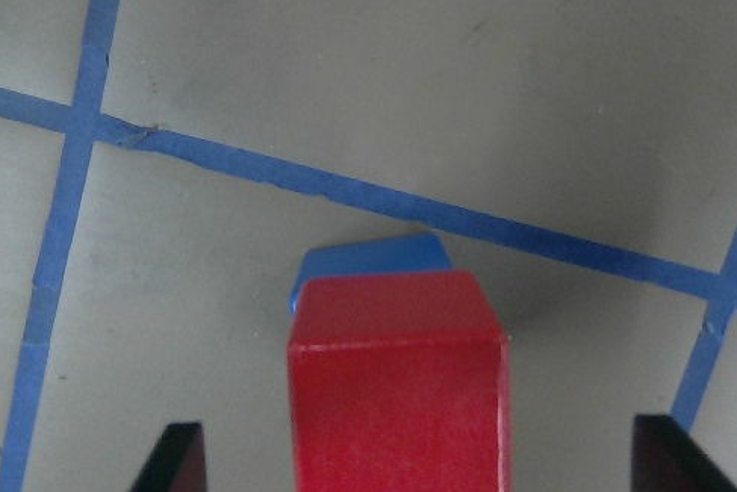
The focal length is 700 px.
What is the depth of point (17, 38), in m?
0.237
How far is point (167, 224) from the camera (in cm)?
24.8
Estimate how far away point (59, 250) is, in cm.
24.9
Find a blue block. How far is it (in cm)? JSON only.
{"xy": [404, 255], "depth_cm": 22.6}
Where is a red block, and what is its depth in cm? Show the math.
Location: (397, 354)
Opposite edges: (293, 408), (508, 398)
Size in the image = √((508 − 293)² + (408 − 398)²) = 215 px
Real size ≈ 4.7 cm
Depth = focal length × real size / size in the image = 700 × 4.7 / 215 = 15.3 cm
